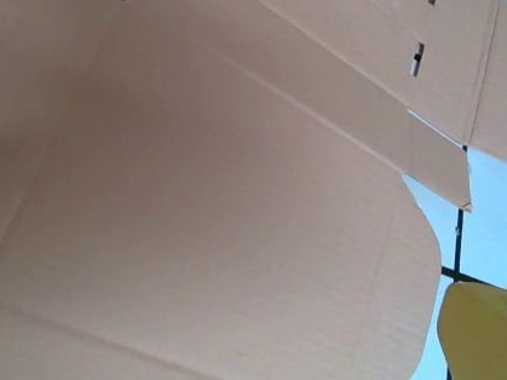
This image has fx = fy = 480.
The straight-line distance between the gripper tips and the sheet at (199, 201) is 3.0 inches.
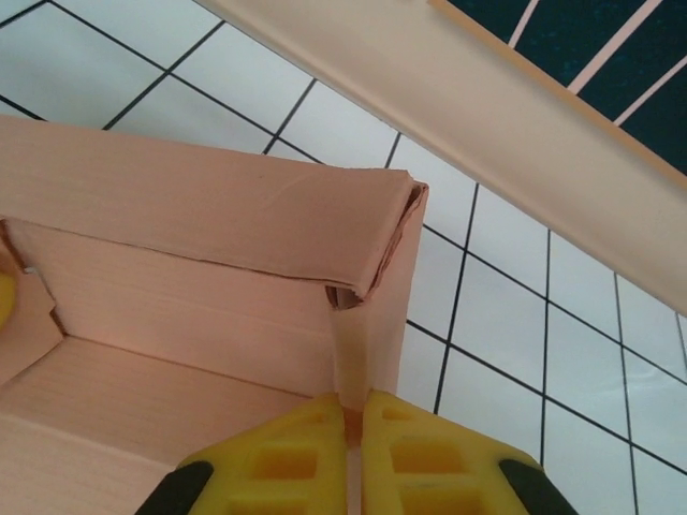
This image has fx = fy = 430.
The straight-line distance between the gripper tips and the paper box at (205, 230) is 2.0 inches.
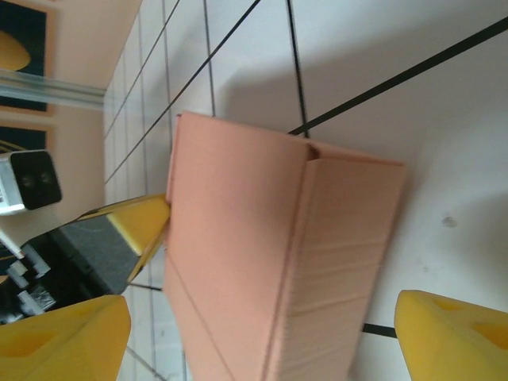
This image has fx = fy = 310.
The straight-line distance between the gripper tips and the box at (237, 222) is 1.8 inches.
